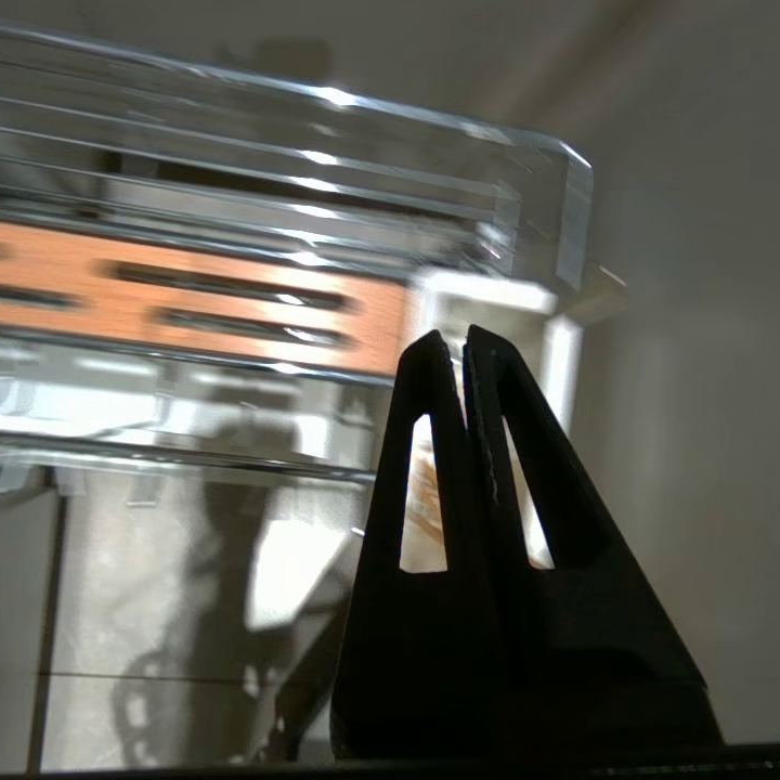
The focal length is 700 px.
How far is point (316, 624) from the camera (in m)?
0.924
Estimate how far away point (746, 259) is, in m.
0.251
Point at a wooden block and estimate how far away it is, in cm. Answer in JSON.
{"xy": [55, 276], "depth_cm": 31.7}
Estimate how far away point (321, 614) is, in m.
0.923
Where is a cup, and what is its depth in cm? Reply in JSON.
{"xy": [490, 298], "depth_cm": 34.6}
